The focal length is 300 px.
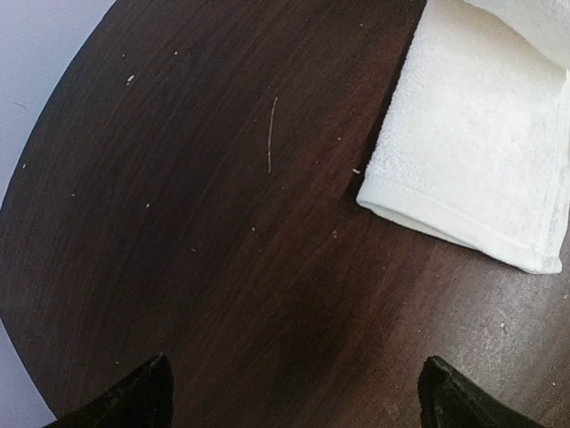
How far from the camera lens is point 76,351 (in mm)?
211

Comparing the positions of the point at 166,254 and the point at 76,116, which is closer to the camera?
the point at 166,254

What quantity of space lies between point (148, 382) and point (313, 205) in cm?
12.9

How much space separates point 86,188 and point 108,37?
0.21 meters

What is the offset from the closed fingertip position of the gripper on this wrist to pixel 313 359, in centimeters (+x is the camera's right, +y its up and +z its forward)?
(1.1, -2.6, 6.8)

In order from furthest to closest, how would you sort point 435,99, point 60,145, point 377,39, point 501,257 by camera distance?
point 60,145, point 377,39, point 435,99, point 501,257

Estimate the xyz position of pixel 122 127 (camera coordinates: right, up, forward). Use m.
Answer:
(-0.154, 0.087, 0.232)

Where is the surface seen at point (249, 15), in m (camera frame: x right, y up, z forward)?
(-0.038, 0.180, 0.217)

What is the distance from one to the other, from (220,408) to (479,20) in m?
0.33

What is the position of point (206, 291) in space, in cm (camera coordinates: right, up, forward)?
(-5.6, -4.4, 18.5)

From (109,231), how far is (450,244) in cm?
24.8

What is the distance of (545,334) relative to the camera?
127 millimetres

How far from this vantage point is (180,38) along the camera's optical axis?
23.5 centimetres

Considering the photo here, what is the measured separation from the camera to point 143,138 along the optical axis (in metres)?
0.22

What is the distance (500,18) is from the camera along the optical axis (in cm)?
14.7

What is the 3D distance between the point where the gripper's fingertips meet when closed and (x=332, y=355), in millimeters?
73

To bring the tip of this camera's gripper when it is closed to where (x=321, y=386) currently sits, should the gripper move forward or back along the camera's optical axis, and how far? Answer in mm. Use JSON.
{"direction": "forward", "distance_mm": 64}

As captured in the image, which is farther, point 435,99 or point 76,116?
point 76,116

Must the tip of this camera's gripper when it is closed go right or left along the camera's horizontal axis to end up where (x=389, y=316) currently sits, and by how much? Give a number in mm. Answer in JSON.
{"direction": "right", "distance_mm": 52}

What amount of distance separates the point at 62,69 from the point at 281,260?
15.93 inches

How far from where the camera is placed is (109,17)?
0.29 metres

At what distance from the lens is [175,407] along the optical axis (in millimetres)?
178

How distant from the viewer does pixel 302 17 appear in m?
0.20

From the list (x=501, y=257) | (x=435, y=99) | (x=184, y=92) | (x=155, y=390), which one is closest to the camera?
(x=155, y=390)

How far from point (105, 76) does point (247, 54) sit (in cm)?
17.9

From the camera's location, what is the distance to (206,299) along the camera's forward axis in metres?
0.18
